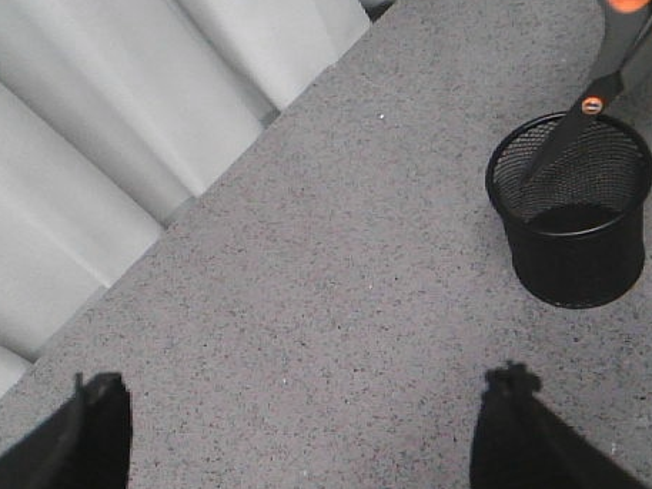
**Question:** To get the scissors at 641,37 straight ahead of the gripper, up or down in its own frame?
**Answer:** up

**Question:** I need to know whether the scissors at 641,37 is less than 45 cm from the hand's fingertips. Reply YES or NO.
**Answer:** YES

